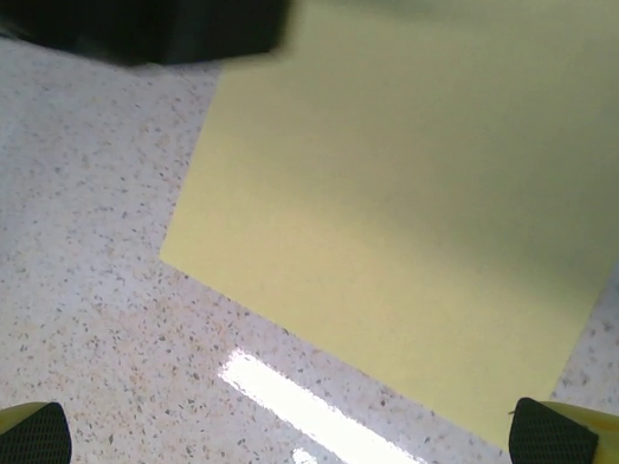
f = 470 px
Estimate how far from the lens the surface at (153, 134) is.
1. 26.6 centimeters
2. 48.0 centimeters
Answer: 1.
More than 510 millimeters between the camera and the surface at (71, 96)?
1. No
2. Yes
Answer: 1.
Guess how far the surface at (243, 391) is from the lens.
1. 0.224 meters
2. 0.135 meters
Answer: 1.
